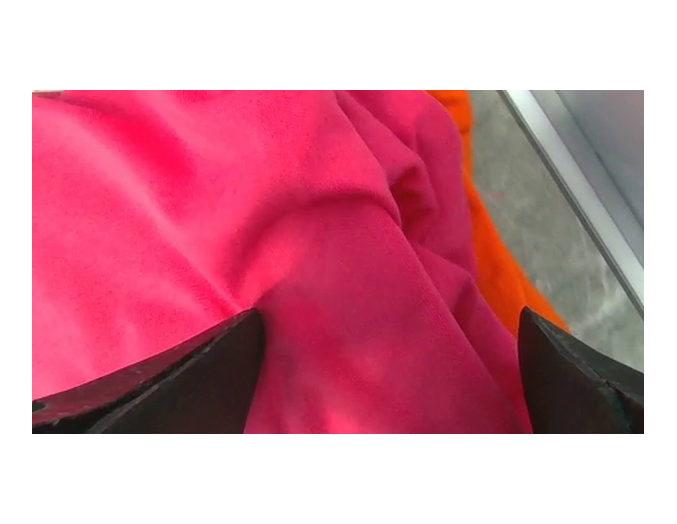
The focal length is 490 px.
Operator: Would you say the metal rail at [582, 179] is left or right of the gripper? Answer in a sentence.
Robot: Aligning the TCP with the metal rail at [582, 179] requires a shift to the right.
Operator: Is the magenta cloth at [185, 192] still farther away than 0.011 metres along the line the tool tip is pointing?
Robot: Yes
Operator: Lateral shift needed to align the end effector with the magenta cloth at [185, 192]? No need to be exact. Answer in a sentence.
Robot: I need to move sideways to line up with the magenta cloth at [185, 192], and the move is 0.06 metres left.
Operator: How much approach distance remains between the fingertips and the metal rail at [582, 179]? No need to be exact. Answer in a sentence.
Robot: Looking down the gripper's axis, the fingertips are behind the metal rail at [582, 179] by 0.08 metres.
